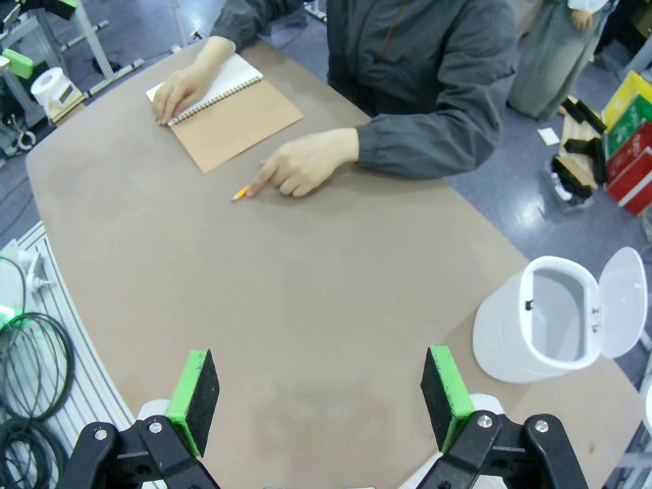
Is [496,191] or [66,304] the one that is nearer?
[66,304]

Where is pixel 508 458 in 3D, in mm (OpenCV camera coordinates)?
(51, 57, 82)

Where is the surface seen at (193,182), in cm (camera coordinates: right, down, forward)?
(-21.7, -11.4, 57.4)

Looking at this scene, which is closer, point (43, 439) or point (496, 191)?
point (43, 439)

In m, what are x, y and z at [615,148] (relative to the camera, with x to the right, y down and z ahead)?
(1.815, -0.651, 1.741)

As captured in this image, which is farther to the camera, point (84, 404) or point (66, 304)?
point (66, 304)

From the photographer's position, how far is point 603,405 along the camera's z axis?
17.02 inches

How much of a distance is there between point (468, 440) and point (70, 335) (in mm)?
756

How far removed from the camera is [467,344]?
476 mm

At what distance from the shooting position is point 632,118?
1595 mm

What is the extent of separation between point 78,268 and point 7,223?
5.679 feet

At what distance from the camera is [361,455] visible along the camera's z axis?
1.360 ft

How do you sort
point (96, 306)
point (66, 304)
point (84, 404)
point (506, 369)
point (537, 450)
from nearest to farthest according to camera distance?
point (537, 450) → point (506, 369) → point (96, 306) → point (84, 404) → point (66, 304)

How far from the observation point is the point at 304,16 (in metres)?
2.13

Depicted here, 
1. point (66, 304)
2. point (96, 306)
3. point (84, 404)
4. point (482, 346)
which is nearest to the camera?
point (482, 346)

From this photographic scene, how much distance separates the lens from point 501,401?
0.44 m

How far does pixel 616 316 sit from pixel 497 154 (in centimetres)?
169.5

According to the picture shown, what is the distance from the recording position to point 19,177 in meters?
1.65

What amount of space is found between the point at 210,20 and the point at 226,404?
2.68m

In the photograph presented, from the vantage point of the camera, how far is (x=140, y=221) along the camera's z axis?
0.54 meters

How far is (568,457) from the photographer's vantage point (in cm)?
6.9

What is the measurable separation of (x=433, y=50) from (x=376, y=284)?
0.41 m

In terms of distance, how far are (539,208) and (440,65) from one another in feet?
4.58
